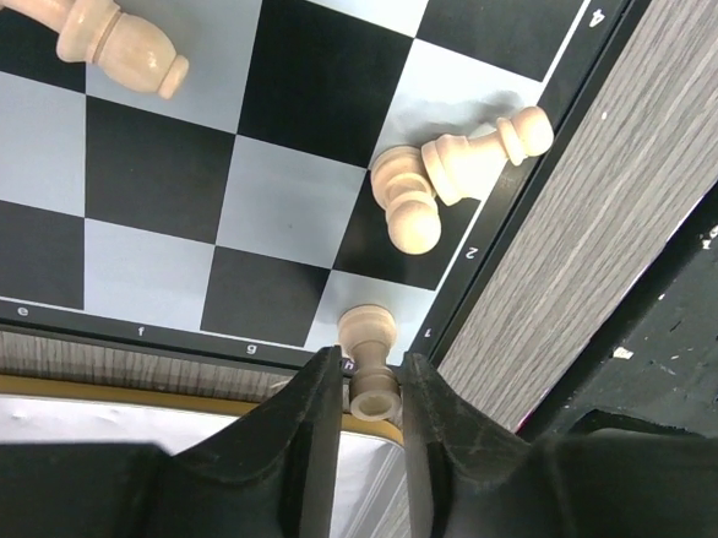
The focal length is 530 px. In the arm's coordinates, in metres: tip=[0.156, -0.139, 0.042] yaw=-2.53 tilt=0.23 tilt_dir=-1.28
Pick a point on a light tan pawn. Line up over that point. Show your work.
Light tan pawn: pixel (365, 322)
Going straight down, the gripper lands at: (367, 357)
Offset right in the picture ≈ 0.000 m
Offset up in the picture ≈ 0.005 m
Picture right, in the arm's axes = (cos(yaw), sin(yaw)) = (cos(-2.53), sin(-2.53)) = (-0.819, -0.574)
Picture up, in the arm's axes = (-sin(yaw), cos(yaw)) = (0.574, -0.819)
Move = offset right × picture right + offset up × picture up = 0.000 × (-0.819, -0.574) + 0.005 × (0.574, -0.819) = (0.003, -0.004) m
Goal = tip + move = (0.156, -0.139) + (0.003, -0.004) = (0.159, -0.143) m
Length of the move = √(0.003² + (-0.004)²) = 0.005 m
Lined up before moving (within 0.02 m)? 0.005 < 0.02, so yes
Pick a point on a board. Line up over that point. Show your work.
Board: pixel (128, 218)
Going straight down, the gripper lands at: (367, 357)
Offset right in the picture ≈ -0.059 m
Offset up in the picture ≈ 0.040 m
Picture right, in the arm's axes = (cos(yaw), sin(yaw)) = (cos(-2.53), sin(-2.53)) = (-0.819, -0.574)
Picture up, in the arm's axes = (-sin(yaw), cos(yaw)) = (0.574, -0.819)
Move = offset right × picture right + offset up × picture up = -0.059 × (-0.819, -0.574) + 0.040 × (0.574, -0.819) = (0.071, 0.001) m
Goal = tip + move = (0.156, -0.139) + (0.071, 0.001) = (0.227, -0.138) m
Length of the move = √(0.071² + 0.001²) = 0.071 m
Lined up before moving (within 0.02 m)? 0.071 ≥ 0.02, so no
